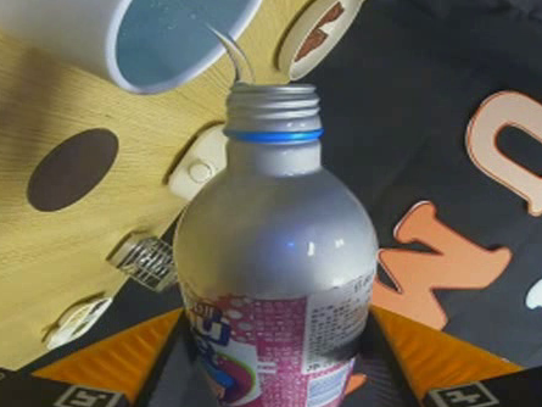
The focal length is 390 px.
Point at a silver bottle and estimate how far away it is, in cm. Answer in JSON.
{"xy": [274, 254], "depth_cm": 10.3}
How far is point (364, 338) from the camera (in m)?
0.133
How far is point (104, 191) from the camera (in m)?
0.385
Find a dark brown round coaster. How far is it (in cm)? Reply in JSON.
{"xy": [72, 169], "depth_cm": 31.2}
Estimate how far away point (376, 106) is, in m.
0.804
